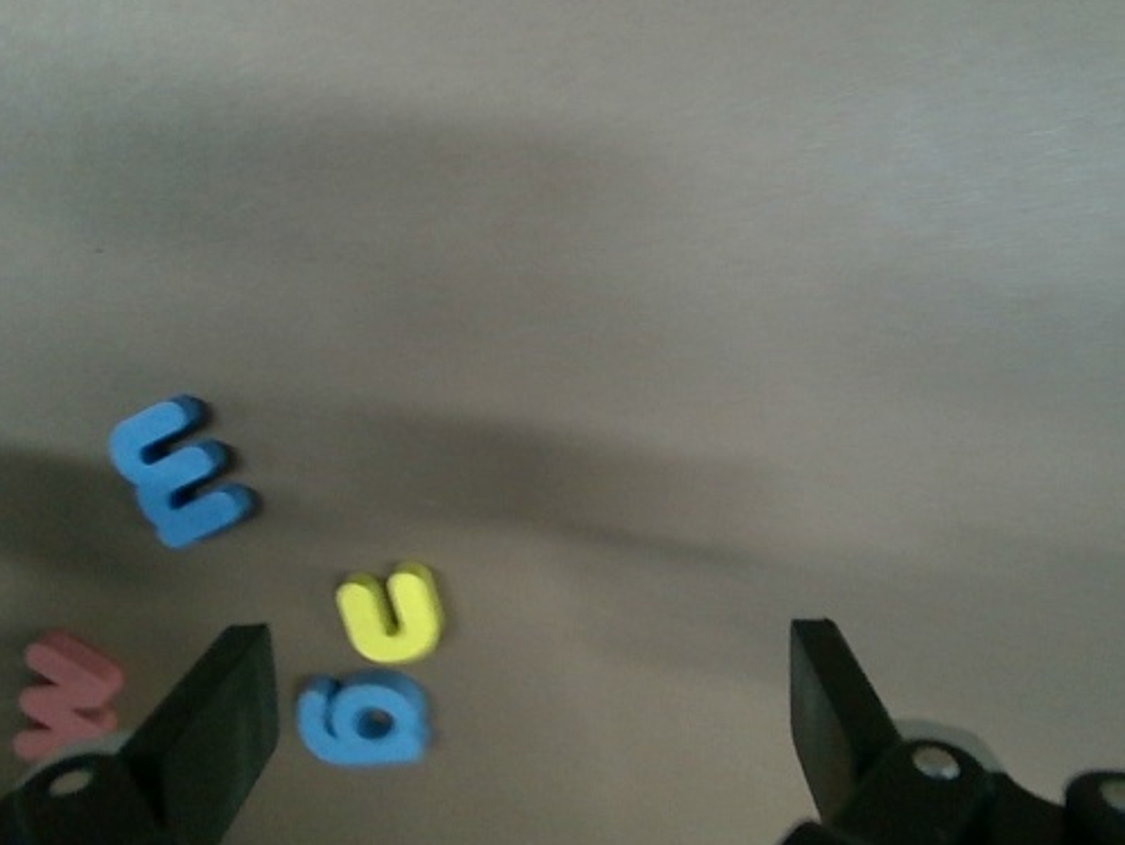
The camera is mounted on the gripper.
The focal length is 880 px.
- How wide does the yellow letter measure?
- 2.7 cm
